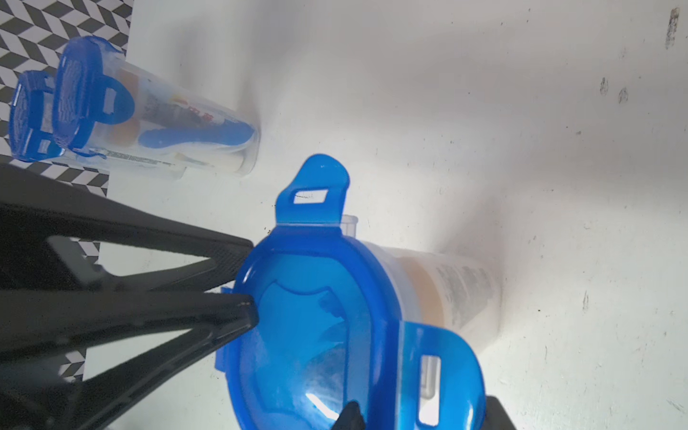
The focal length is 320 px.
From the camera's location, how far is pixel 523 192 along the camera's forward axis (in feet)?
0.66

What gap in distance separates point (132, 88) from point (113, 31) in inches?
19.69

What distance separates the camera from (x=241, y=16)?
45.4cm

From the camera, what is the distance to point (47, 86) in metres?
0.39

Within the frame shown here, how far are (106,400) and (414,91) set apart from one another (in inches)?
10.11

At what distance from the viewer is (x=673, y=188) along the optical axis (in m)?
0.15

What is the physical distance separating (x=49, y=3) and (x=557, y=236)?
0.81 meters

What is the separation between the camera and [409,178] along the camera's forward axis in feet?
0.86

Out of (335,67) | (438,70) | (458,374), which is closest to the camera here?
(458,374)

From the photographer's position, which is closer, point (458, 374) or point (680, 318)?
point (458, 374)

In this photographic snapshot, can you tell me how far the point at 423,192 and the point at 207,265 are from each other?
16.3 centimetres

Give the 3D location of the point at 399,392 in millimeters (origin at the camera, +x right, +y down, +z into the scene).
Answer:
(16, 48, 88)

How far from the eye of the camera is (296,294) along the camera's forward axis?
0.12m

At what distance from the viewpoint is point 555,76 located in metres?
0.20

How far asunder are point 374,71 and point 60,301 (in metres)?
0.27

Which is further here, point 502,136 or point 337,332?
point 502,136

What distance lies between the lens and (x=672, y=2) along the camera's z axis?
162 mm

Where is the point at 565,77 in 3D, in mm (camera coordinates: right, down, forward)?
(147, -85, 194)

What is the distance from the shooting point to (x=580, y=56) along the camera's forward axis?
19.0 cm

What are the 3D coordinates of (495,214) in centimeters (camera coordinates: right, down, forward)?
(10.8, 0.0, 21.1)

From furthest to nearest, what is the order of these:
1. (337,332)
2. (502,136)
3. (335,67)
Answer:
(335,67)
(502,136)
(337,332)

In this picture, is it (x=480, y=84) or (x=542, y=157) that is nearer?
(x=542, y=157)

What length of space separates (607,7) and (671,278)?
16.1 cm
